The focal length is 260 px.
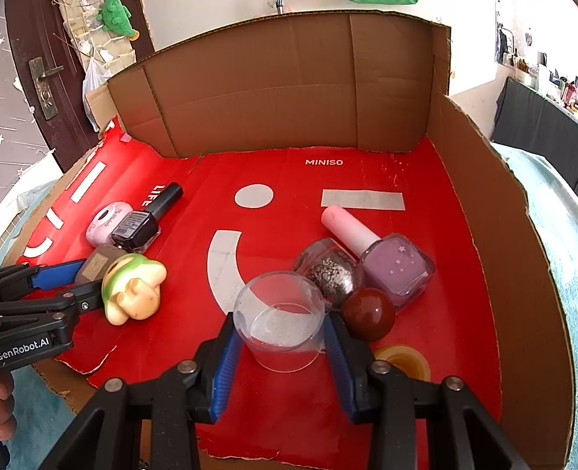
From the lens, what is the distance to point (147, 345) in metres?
0.128

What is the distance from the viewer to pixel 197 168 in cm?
26.0

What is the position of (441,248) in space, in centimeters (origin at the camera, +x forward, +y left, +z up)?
(14.2, -9.7, -0.7)

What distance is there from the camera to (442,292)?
0.124 m

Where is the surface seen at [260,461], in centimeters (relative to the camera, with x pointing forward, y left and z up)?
(7.5, 1.1, -9.4)

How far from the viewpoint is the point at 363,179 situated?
0.210 m

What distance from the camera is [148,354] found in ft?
0.405

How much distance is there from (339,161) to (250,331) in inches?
7.11

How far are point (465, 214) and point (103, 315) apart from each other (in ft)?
0.842

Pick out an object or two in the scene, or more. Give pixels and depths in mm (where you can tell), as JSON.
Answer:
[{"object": "brown ball", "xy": [367, 313], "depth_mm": 107}, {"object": "cardboard box", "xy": [265, 89], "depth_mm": 213}, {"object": "glitter bottle", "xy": [330, 271], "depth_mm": 119}, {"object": "lilac polish bottle", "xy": [397, 267], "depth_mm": 123}, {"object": "clear glass jar", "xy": [279, 320]}, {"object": "dark door", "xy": [28, 69]}]

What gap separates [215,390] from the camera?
0.065m

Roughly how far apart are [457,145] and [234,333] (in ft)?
0.577

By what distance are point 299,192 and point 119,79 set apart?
0.844 ft

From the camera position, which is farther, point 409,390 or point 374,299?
point 374,299

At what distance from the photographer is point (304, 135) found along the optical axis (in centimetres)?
24.1

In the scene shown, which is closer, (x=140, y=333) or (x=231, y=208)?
(x=140, y=333)

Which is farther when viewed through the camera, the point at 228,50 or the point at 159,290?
the point at 228,50

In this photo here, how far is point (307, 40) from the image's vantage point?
0.556 feet
